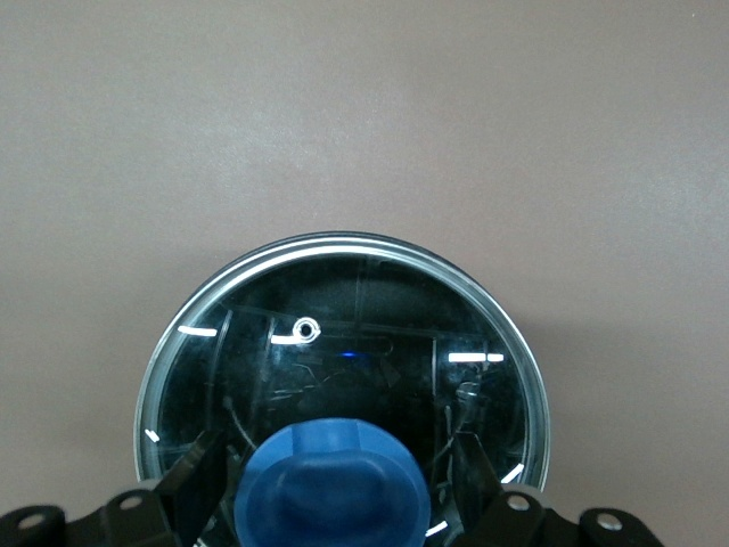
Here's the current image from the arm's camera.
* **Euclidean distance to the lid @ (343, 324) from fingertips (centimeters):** 5
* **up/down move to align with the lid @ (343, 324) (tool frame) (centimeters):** 4 up
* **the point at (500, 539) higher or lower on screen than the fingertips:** lower
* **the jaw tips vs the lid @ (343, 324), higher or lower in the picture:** lower
